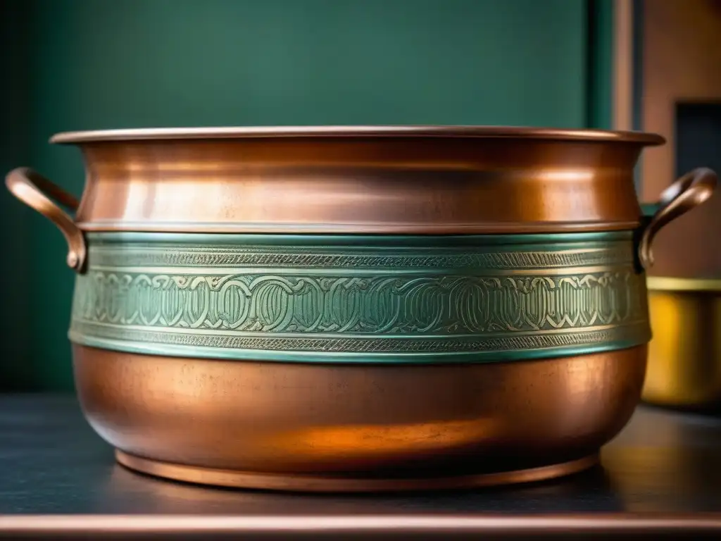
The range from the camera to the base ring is 88.0 cm.
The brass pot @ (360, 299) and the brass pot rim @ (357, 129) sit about 8.6 cm from each other.
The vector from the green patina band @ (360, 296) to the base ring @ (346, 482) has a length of 10.4 cm.
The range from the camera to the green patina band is 84.8 cm.
